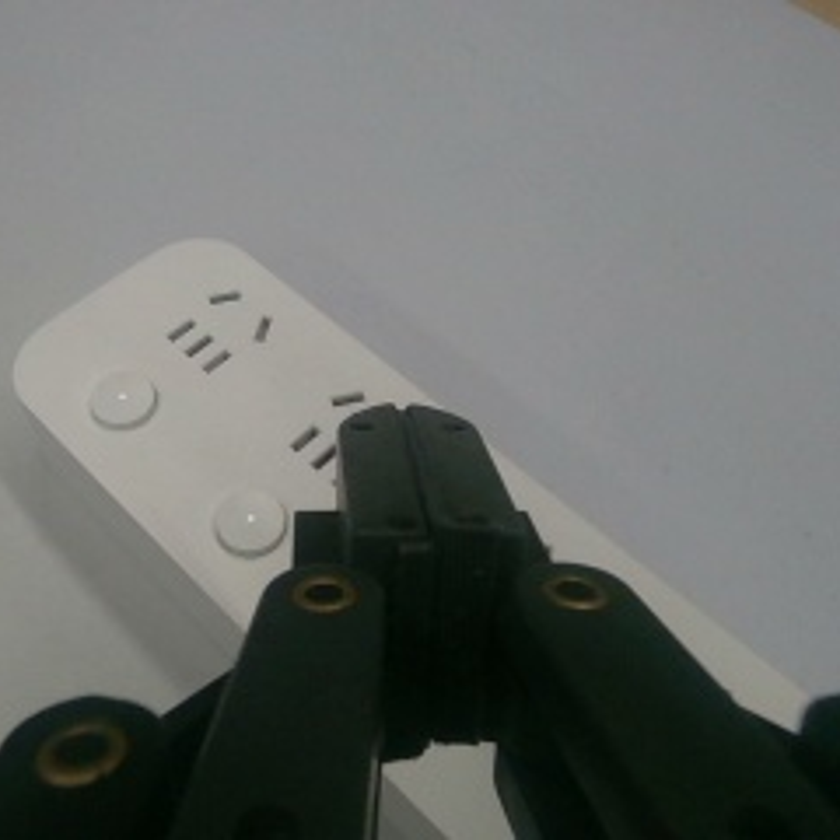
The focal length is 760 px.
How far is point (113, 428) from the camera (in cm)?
16.8
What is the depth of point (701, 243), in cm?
25.2
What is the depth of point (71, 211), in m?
0.248
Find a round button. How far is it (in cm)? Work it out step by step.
Position in the image: (250, 516)
Endpoints: (250, 491), (250, 558)
Size in the image = 558 − 491 = 67 px
Physical size ≈ 1.4 cm
Depth = focal length × physical size ÷ size in the image = 760 × 1.4 ÷ 67 = 15.9 cm
